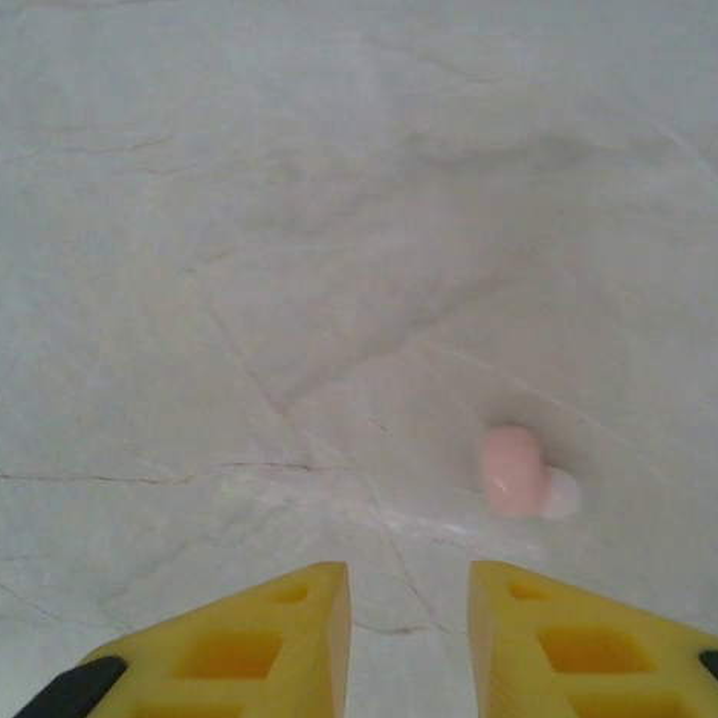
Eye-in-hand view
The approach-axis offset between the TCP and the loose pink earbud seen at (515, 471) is 5 centimetres.
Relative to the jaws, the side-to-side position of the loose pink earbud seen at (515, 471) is 3 centimetres right.
